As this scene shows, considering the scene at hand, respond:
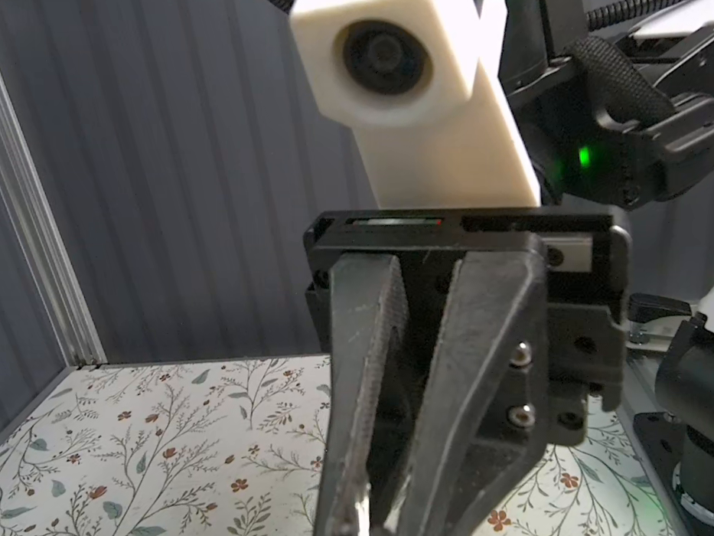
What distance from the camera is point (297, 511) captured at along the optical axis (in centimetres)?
47.9

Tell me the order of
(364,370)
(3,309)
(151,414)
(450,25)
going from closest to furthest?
(450,25) → (364,370) → (151,414) → (3,309)

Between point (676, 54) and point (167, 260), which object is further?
point (167, 260)

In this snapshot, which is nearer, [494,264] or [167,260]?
[494,264]

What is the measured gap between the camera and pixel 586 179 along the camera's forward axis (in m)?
0.233

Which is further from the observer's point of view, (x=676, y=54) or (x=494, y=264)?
(x=676, y=54)

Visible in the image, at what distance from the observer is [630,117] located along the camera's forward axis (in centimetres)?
21.6

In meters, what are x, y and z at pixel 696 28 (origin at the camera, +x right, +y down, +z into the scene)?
(0.156, -0.103, 0.235)

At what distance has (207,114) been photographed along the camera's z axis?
656 millimetres

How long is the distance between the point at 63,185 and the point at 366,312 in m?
0.723

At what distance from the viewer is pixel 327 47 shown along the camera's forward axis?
4.20 inches

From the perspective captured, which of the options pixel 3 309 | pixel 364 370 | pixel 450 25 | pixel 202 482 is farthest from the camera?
pixel 3 309

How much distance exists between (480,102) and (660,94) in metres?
0.127

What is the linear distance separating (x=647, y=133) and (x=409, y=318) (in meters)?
0.130

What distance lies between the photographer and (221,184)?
69.2 cm

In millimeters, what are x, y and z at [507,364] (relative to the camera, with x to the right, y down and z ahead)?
(37, 22, 125)

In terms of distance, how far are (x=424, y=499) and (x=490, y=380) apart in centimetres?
3.0

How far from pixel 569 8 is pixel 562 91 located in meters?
0.031

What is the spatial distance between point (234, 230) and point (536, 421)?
2.021 feet

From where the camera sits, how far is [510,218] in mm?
154

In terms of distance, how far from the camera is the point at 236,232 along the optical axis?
71.7 cm

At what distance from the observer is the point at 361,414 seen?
12.4cm

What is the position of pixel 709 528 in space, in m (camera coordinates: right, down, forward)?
(0.273, 0.188, 0.395)
